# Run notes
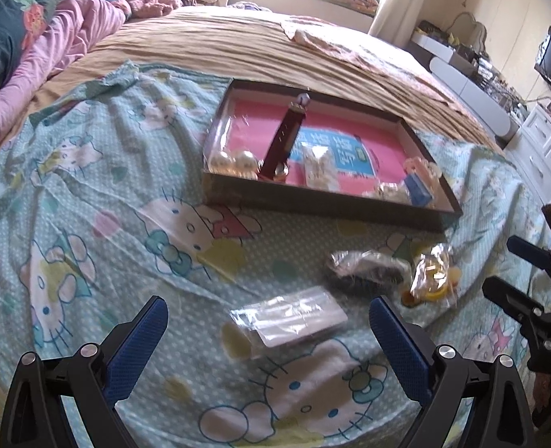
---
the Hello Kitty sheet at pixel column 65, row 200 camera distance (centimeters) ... 18.9
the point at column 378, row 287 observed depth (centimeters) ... 19.4
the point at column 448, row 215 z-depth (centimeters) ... 24.1
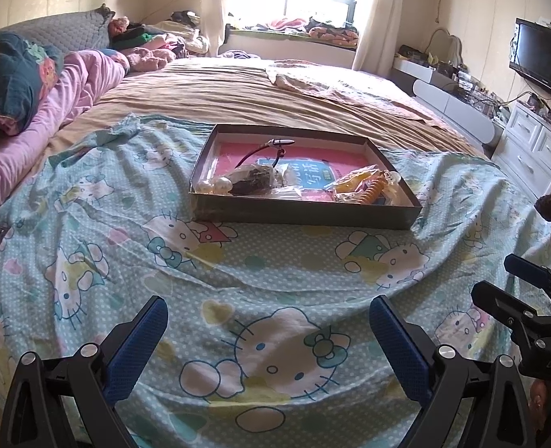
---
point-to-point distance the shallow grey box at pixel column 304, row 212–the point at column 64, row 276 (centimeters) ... 28.2
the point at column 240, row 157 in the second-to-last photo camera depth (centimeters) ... 21.7
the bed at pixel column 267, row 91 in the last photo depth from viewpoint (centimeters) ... 76.3
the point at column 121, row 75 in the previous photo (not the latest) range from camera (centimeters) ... 34.7
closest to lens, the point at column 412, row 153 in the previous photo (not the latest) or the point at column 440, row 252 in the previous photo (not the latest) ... point at column 440, row 252 in the previous photo (not the latest)
